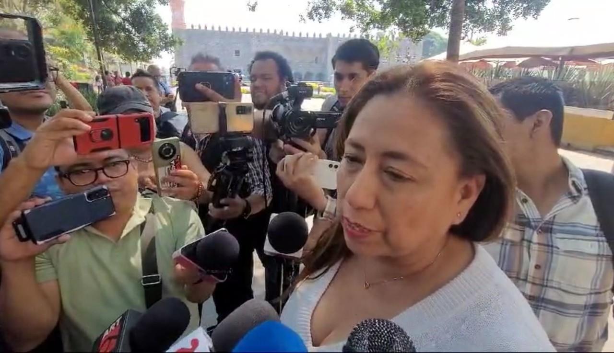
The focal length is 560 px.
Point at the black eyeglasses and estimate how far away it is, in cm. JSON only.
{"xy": [94, 173], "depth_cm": 105.1}
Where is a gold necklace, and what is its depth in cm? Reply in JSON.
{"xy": [402, 277], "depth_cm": 80.4}
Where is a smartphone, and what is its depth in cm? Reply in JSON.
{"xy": [63, 215], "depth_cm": 88.9}
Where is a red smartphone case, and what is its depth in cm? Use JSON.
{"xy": [116, 133], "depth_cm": 95.7}
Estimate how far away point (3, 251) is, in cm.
89.3
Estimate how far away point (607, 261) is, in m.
1.069
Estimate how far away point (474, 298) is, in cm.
70.4
